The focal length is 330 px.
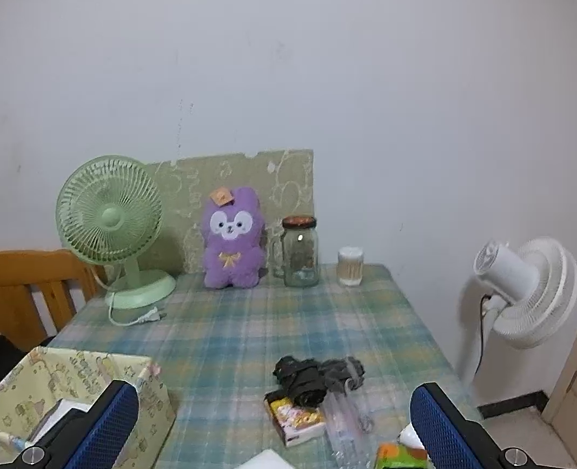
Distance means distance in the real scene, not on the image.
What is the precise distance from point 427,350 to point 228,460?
0.34m

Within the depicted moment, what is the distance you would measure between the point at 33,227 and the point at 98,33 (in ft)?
1.82

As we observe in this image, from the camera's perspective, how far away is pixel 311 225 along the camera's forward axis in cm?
67.0

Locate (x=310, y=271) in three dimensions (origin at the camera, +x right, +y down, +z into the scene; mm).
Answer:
(46, 78, 695)

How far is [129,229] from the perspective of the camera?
57.6 centimetres

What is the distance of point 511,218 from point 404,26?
58.3cm

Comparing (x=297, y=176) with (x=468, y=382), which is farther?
(x=468, y=382)

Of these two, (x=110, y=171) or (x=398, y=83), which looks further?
(x=398, y=83)

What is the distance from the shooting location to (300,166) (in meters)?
0.75

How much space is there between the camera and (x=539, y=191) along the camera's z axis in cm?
77.7

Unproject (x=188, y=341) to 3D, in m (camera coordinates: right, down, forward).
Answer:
(-0.167, 0.175, 0.520)

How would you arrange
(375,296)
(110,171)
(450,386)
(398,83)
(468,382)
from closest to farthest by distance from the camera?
(450,386) < (110,171) < (375,296) < (398,83) < (468,382)

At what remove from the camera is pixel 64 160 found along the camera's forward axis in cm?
70.3

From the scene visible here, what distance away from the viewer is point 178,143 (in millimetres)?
721

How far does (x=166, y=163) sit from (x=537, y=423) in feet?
5.46

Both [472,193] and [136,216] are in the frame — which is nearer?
[136,216]

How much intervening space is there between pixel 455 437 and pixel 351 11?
827 mm

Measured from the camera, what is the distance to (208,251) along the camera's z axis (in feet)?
2.31

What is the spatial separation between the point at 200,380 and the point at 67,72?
0.80 meters

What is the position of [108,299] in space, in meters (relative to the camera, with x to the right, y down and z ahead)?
(-0.406, 0.134, 0.664)

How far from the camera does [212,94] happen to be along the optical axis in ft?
2.28

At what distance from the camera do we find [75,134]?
0.69 m

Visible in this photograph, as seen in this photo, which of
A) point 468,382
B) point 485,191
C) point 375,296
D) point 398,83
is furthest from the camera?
point 468,382
